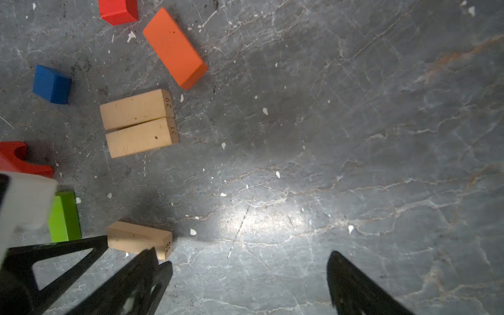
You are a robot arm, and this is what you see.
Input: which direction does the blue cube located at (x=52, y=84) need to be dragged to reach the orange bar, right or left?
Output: right
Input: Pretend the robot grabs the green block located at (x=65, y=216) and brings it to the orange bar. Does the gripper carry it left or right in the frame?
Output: right
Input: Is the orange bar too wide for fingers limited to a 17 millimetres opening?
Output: yes
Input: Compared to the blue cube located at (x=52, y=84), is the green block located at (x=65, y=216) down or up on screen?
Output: down
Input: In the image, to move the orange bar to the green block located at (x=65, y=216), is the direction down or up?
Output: down
